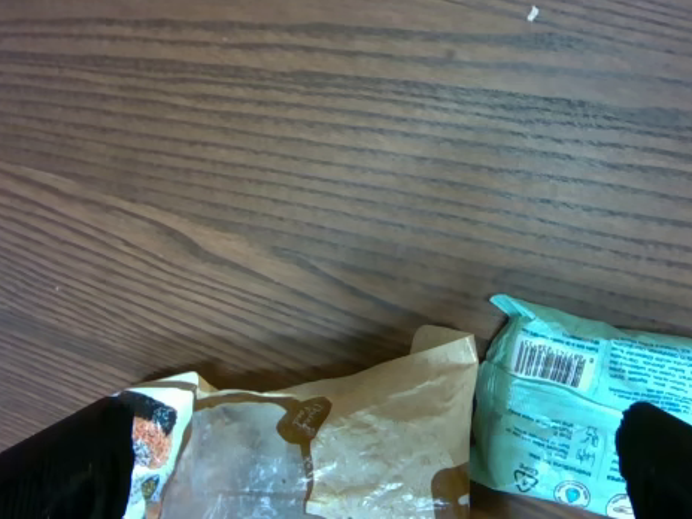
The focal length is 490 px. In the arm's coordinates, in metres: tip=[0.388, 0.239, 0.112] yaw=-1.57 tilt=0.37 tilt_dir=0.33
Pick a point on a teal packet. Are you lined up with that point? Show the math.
Teal packet: at (568, 369)
Where the gripper would land: (423, 306)
Error right in the image ≈ 0.056 m
Error up in the image ≈ -0.017 m
Image right, in the arm's axes = (cos(yaw), sin(yaw)) = (cos(-1.57), sin(-1.57)) = (0.001, -1.000)
Image up, in the arm's axes = (-sin(yaw), cos(yaw)) = (1.000, 0.001)
Move = error right × image right + error up × image up = 0.056 × (0.001, -1.000) + (-0.017) × (1.000, 0.001) = (-0.017, -0.056) m
Target = tip + move = (0.388, 0.239) + (-0.017, -0.056) = (0.371, 0.183) m
Distance to move = √((-0.017)² + (-0.056)²) = 0.059 m
Lined up (within 0.02 m)? 0.059 ≥ 0.02, so no
